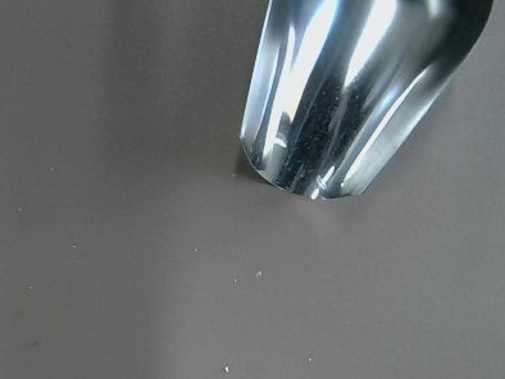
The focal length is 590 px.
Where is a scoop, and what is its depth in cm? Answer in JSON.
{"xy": [371, 28], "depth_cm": 28.5}
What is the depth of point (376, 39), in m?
0.285
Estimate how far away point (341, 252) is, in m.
0.313
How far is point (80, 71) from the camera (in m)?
0.318
